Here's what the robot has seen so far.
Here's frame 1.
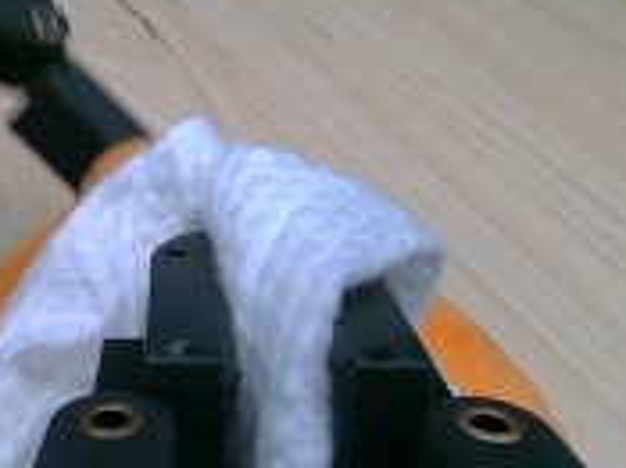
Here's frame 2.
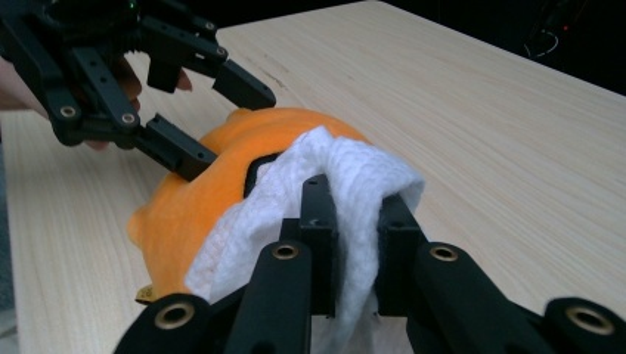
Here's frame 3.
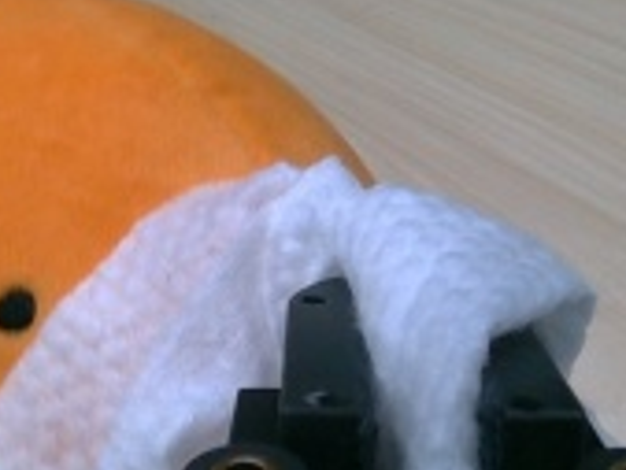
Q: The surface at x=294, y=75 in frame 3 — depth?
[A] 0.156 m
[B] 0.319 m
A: B
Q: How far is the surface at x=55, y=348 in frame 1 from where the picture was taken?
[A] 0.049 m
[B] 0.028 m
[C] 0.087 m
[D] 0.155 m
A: C
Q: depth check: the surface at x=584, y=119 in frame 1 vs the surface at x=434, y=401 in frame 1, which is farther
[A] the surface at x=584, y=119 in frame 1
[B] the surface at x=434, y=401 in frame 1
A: A
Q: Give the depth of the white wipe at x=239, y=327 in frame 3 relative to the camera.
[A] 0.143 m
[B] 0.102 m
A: B
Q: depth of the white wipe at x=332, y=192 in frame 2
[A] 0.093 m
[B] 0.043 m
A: A
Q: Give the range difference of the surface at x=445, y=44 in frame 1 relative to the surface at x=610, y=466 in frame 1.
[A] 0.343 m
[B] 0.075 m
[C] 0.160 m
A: C
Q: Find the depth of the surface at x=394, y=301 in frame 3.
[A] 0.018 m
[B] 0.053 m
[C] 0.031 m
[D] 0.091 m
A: D
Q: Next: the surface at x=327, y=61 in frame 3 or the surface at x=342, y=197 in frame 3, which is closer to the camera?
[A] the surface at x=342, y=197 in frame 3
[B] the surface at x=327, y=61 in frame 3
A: A
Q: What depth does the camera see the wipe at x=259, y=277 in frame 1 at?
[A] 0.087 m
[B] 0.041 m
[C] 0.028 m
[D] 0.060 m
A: A
